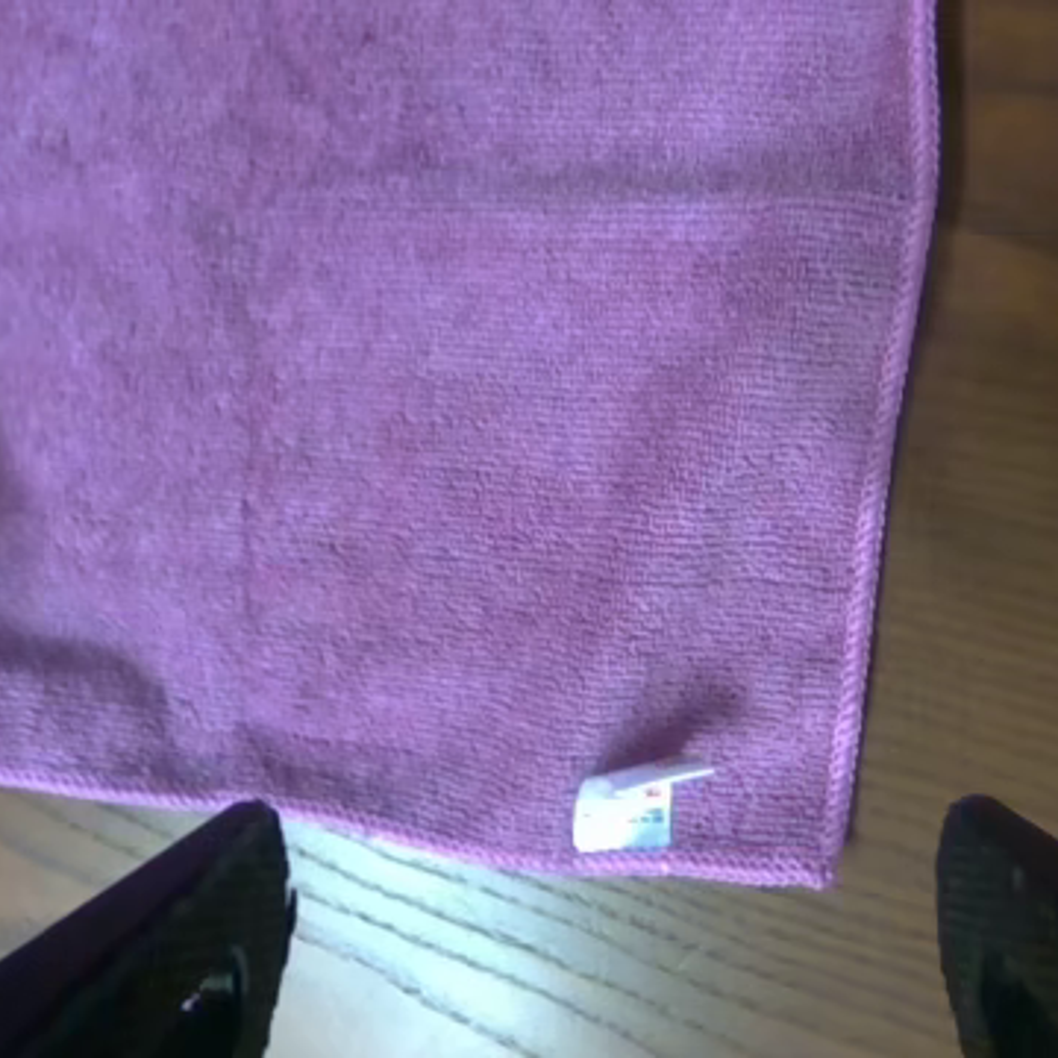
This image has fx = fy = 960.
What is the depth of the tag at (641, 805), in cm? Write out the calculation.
Real span ≈ 1.7 cm
Edges: (639, 767), (644, 846)
Span in the image = √((644 − 639)² + (846 − 767)²) = 79 px
Depth = focal length × real span ÷ span in the image = 960 × 1.7 ÷ 79 = 20.7 cm
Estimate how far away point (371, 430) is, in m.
0.21
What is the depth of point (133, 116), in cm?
21.6
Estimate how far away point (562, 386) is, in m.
0.20
